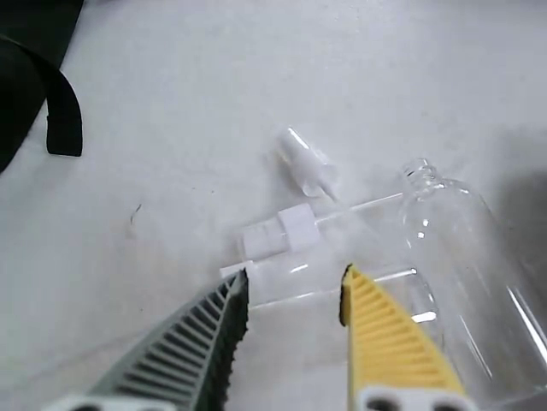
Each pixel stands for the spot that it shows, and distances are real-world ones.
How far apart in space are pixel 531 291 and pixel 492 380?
49mm

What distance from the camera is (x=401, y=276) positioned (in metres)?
0.197

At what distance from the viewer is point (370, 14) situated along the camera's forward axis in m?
0.316

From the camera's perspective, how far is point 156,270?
21.1cm

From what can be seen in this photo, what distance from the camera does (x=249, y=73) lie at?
0.289 m

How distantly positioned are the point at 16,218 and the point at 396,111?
9.81 inches

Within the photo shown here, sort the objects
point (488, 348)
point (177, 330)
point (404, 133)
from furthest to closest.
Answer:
point (404, 133) > point (488, 348) > point (177, 330)

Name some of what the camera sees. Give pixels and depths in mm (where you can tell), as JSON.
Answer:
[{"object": "uncapped clear bottle", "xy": [466, 248]}, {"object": "dark strap", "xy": [51, 95], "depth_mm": 250}]

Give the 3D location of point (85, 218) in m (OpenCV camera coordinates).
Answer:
(-0.113, 0.007, 0.232)

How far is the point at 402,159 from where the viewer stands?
23.5 cm

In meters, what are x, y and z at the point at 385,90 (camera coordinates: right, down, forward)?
(0.077, -0.081, 0.268)

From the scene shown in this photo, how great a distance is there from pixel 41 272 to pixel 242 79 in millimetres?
183

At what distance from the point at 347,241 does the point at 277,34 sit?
191 mm

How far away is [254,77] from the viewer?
0.286m

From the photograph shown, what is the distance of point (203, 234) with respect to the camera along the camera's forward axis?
0.220 metres

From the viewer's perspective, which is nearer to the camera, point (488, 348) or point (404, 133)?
point (488, 348)

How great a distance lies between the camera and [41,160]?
0.854 feet

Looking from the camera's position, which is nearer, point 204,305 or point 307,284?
point 204,305
